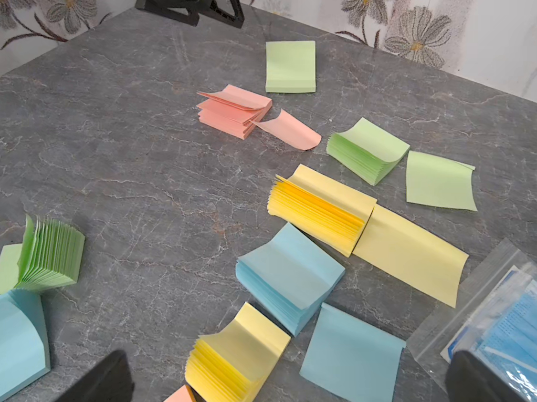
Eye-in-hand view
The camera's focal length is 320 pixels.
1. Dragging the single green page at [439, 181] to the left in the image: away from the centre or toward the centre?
toward the centre
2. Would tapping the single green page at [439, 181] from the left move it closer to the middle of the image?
no
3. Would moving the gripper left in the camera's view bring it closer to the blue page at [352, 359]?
no
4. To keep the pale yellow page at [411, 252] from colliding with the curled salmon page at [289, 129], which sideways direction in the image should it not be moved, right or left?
left
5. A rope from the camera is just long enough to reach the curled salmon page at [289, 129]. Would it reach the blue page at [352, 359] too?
yes
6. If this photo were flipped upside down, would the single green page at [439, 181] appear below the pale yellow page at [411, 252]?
yes
